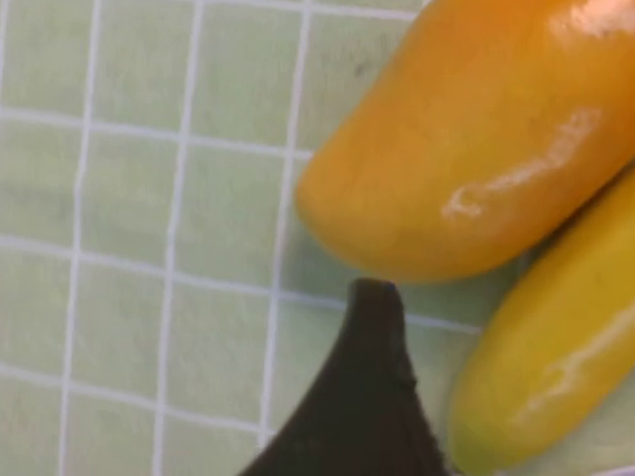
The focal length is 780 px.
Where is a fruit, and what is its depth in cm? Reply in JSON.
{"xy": [548, 62], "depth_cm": 17.9}
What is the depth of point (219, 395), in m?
0.273
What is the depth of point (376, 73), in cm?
25.0
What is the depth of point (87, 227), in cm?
28.7
